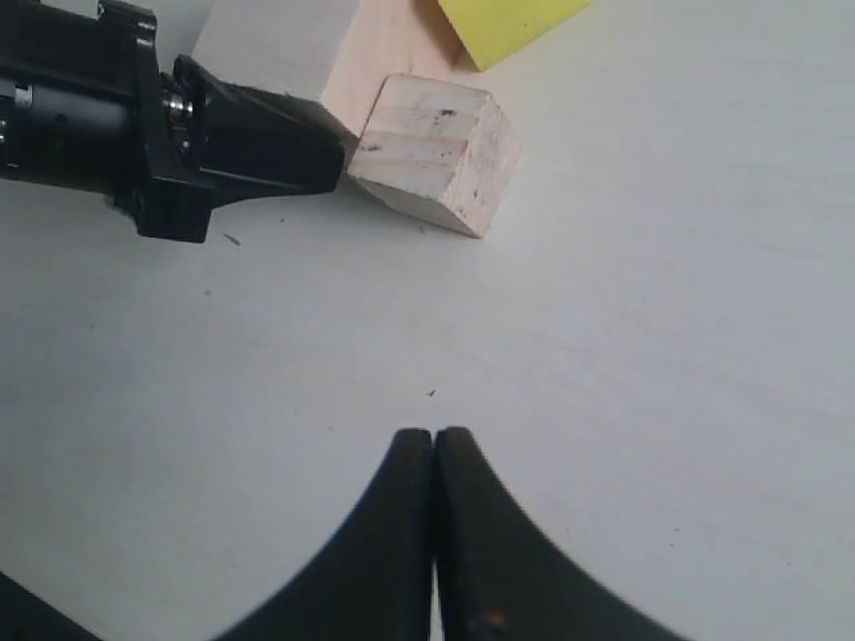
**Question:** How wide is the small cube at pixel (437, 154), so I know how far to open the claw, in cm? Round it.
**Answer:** Somewhere near 7 cm.

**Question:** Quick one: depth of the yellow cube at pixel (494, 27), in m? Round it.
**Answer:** Close to 0.31 m.

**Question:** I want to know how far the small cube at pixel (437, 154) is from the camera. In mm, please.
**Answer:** Maybe 267 mm.

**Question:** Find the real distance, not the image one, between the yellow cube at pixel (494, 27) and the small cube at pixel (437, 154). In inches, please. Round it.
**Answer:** I get 3 in.

